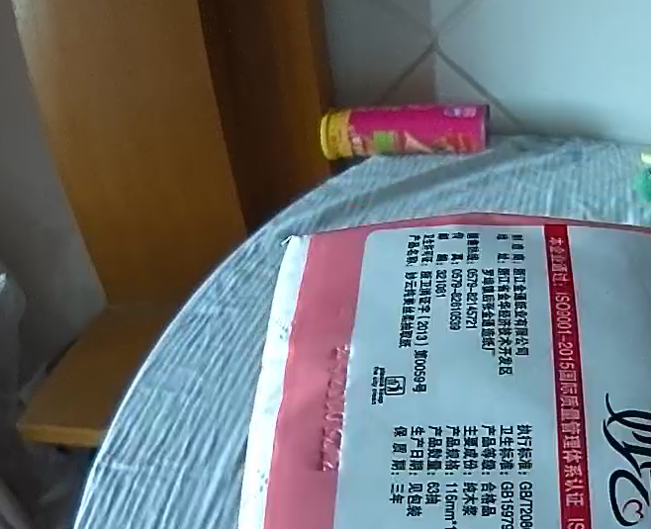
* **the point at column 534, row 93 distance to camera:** 77.6 centimetres.
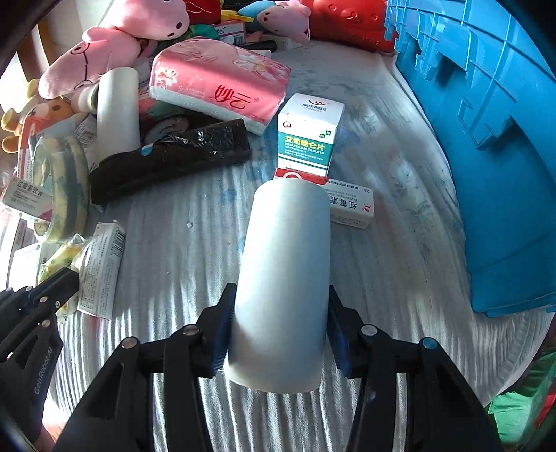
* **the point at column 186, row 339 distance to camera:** 6.4 centimetres.
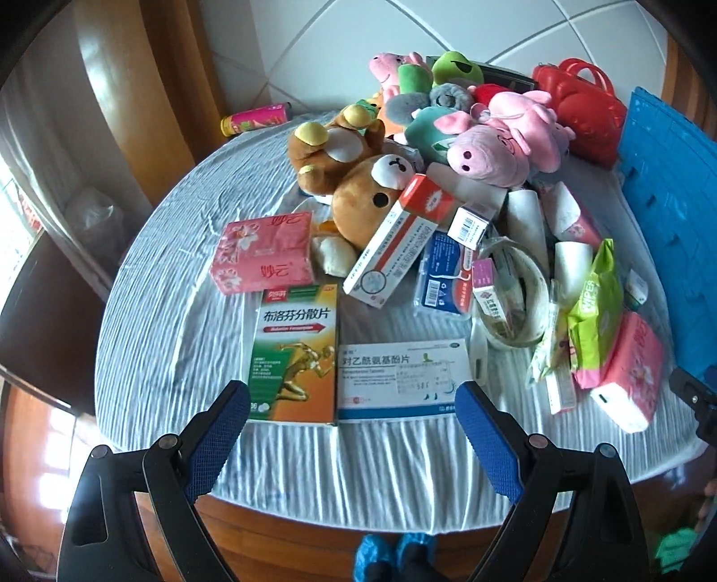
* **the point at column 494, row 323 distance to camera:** 22.4 centimetres.
